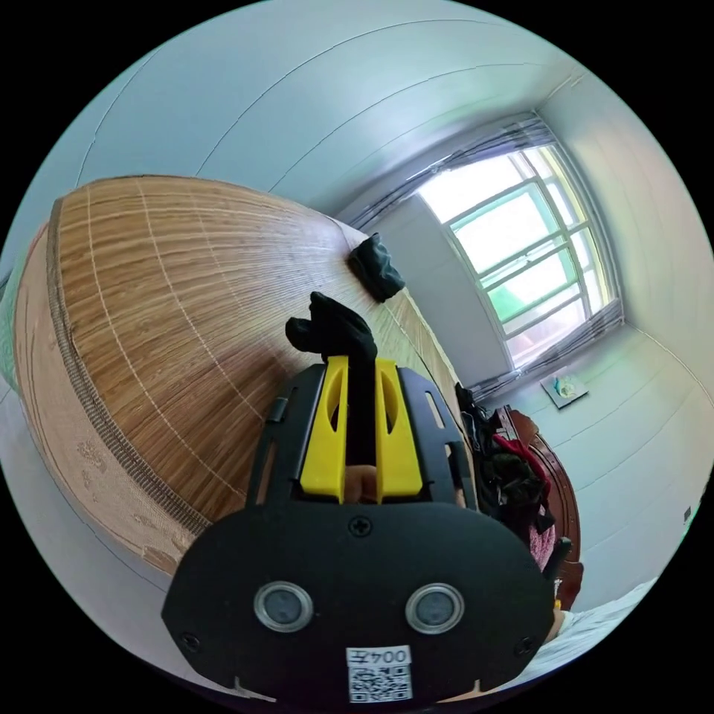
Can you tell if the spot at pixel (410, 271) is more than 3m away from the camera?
no
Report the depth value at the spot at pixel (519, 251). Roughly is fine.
It's roughly 1.8m from the lens.
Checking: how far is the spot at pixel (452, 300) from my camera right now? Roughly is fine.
I'd estimate 2.2m.
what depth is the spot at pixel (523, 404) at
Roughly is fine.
I'd say 2.2m.
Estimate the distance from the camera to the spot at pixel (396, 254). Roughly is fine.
Approximately 2.1m.
